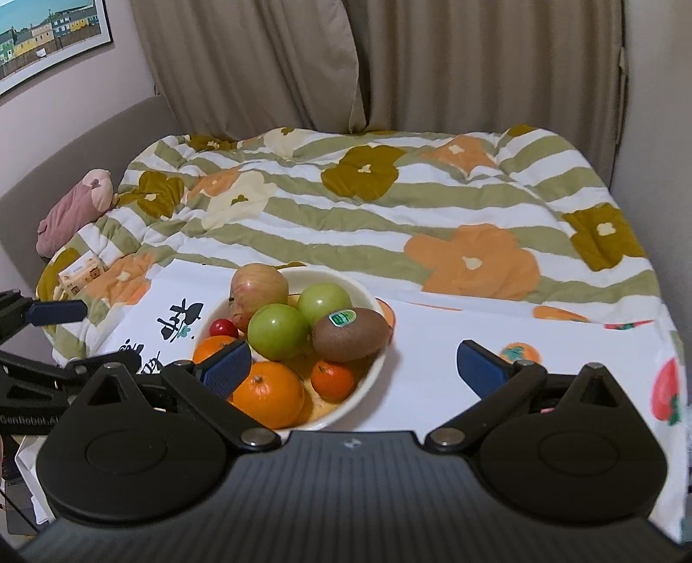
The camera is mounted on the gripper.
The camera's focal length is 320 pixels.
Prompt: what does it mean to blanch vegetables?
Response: boil briefly, then chill in ice water

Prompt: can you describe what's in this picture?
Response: a black gripper is in front of a bowl of assorted fruit on a white printed cloth, with a striped and flowered bedspread and curtains behind it.

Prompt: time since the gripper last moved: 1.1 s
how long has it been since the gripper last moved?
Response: it's been 1.1 seconds since the gripper last moved.

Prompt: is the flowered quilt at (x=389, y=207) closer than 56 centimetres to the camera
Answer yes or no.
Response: no

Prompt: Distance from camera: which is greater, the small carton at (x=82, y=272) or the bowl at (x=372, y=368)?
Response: The small carton is deeper.

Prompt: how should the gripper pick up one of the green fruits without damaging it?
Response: close the jaws slowly around its sides and use just enough force to lift it without bruising it.

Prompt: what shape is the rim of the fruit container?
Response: round

